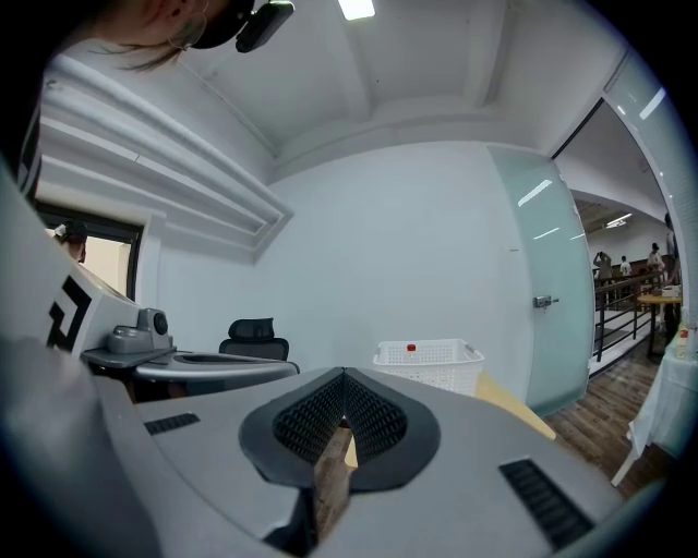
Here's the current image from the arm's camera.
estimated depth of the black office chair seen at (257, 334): 100.6 cm
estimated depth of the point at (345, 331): 127.4 cm
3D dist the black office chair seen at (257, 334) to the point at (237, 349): 18.7 cm
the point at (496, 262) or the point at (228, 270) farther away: the point at (228, 270)
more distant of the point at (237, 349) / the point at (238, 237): the point at (238, 237)
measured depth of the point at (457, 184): 107.4 cm
